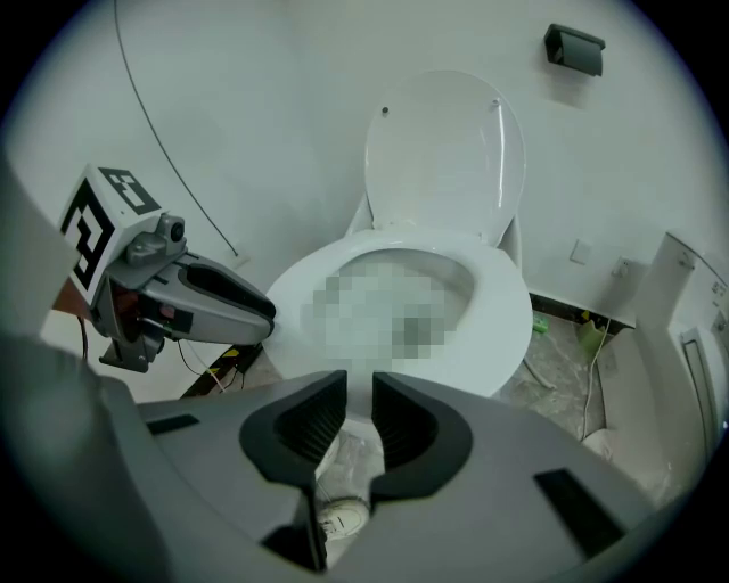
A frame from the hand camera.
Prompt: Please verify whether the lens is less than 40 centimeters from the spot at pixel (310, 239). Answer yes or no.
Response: no

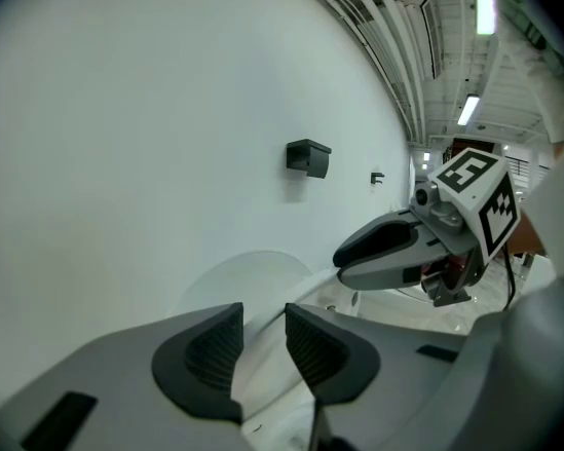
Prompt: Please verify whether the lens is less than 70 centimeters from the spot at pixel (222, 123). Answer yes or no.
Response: yes

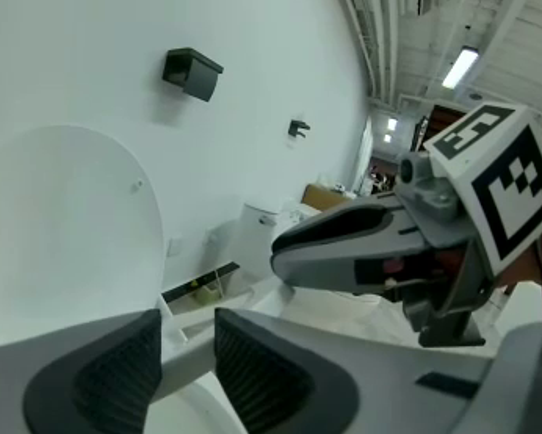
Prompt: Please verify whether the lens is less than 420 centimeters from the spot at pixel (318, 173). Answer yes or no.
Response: yes

